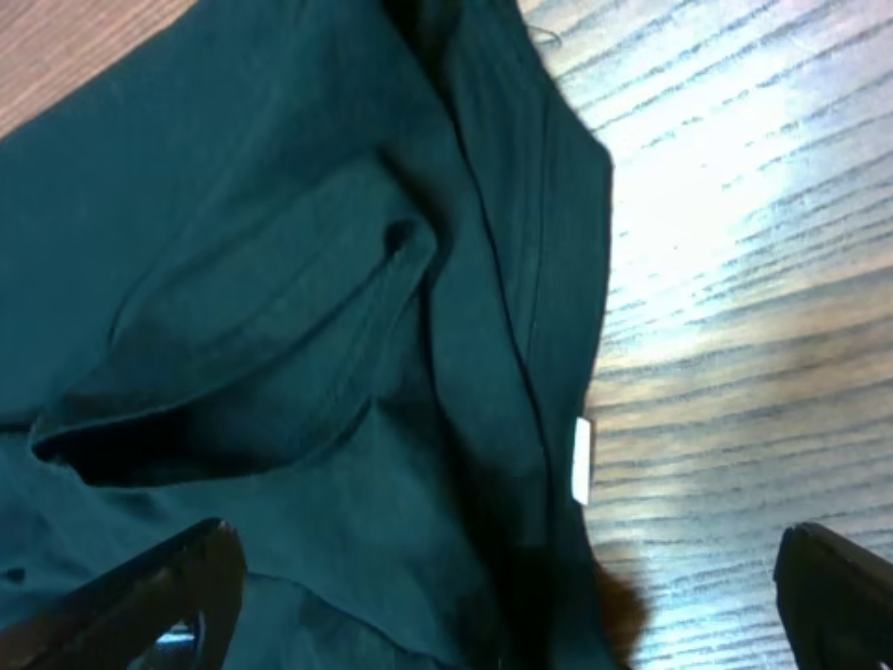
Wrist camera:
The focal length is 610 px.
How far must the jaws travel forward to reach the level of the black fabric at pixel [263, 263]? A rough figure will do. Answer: Something like 0.13 metres.
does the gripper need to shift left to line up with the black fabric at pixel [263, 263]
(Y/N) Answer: Y
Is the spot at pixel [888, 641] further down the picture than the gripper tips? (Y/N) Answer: Y.
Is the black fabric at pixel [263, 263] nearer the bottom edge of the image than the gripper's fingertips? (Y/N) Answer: N.
